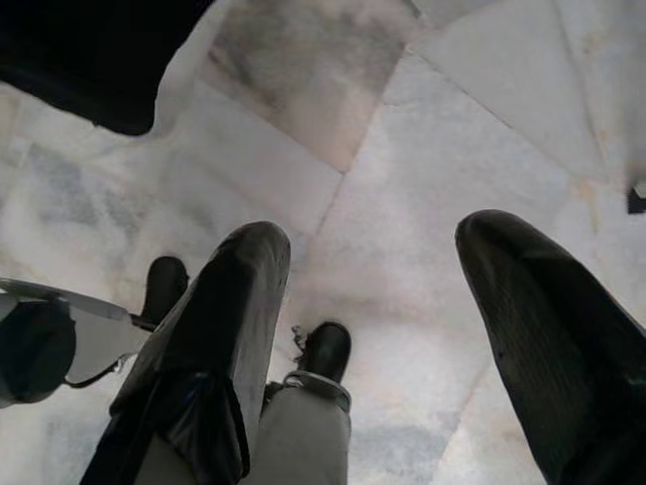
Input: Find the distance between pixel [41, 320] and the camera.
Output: ~34.7 cm.
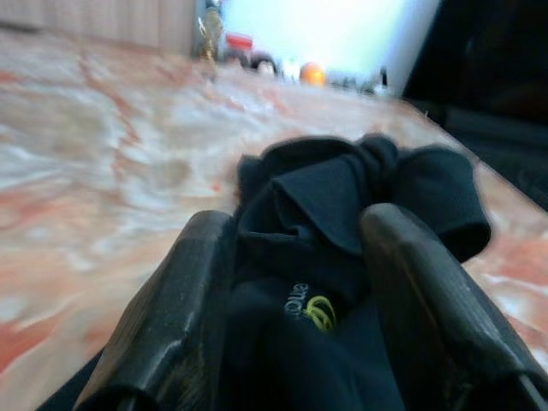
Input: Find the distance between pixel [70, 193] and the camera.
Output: ~28.2 cm.
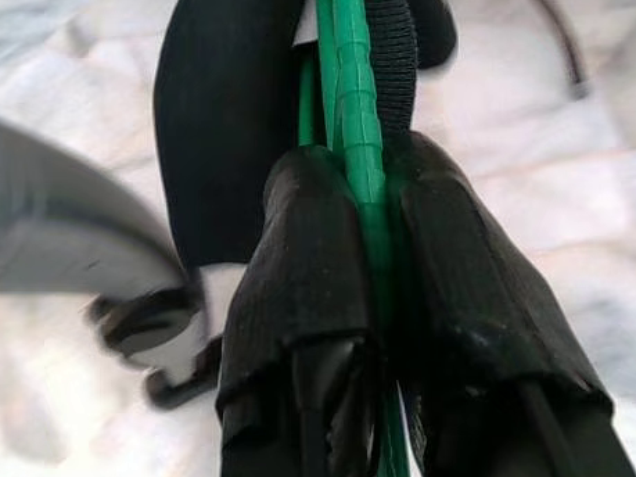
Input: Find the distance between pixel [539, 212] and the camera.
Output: ~86.6 cm.
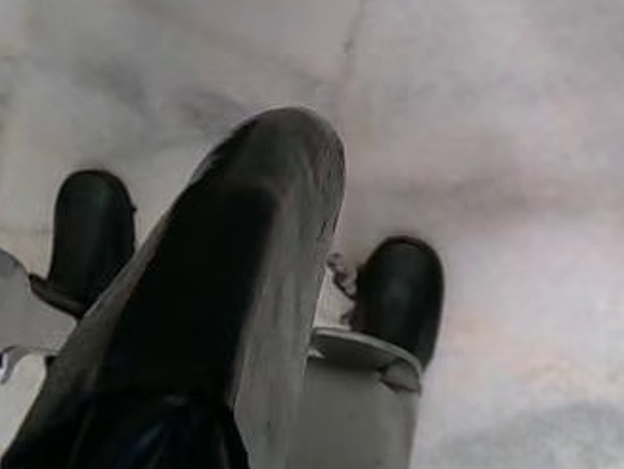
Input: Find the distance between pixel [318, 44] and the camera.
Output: ~63.9 cm.
